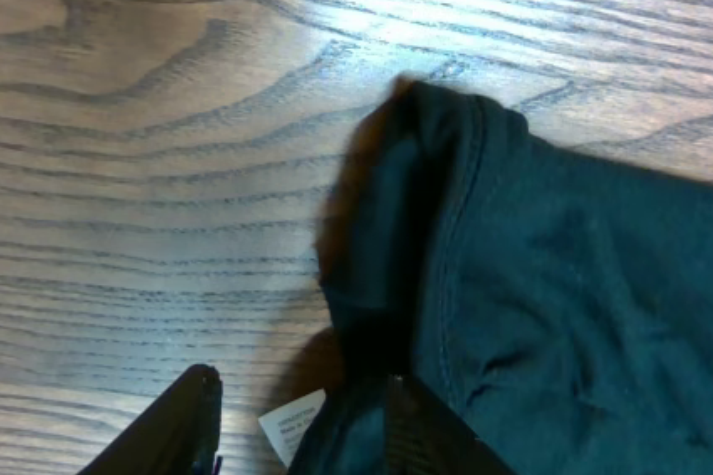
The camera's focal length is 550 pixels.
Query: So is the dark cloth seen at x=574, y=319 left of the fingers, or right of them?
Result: Confirmed: right.
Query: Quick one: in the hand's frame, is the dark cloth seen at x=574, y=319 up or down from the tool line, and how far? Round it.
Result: It's 3cm down.
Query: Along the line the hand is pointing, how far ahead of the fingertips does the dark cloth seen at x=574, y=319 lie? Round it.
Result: 6cm more.
